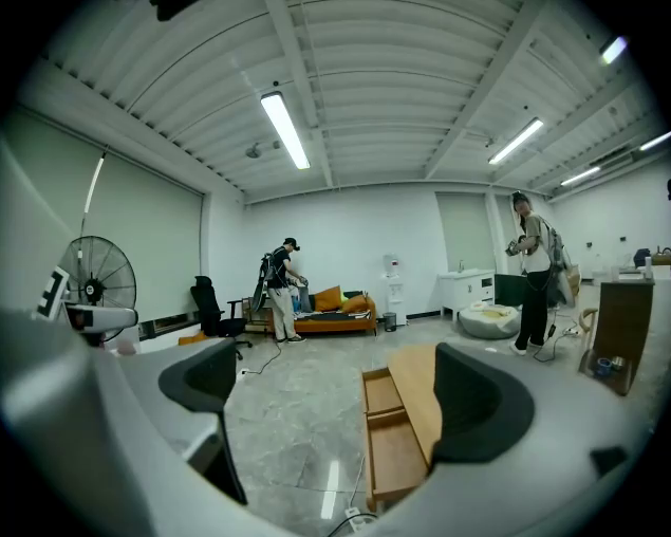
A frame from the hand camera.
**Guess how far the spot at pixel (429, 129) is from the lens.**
approx. 1.63 metres

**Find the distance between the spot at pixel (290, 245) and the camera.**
approx. 2.47 metres

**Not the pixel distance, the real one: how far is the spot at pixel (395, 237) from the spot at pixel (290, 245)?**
approx. 1.94 metres

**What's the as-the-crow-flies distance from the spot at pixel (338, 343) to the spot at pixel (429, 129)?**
approx. 3.37 metres

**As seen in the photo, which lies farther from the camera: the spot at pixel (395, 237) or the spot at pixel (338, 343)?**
the spot at pixel (395, 237)

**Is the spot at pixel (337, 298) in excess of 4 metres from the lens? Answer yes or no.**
no

